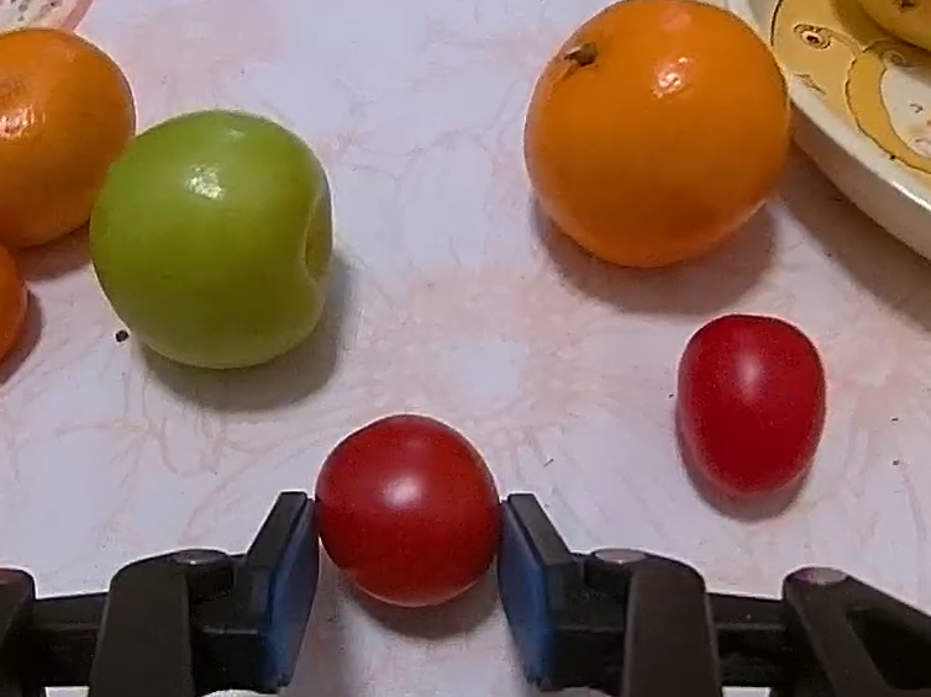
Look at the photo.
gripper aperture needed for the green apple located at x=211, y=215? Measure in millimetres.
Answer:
approximately 50 mm
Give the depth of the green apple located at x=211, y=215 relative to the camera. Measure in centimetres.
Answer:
approximately 17.1 cm
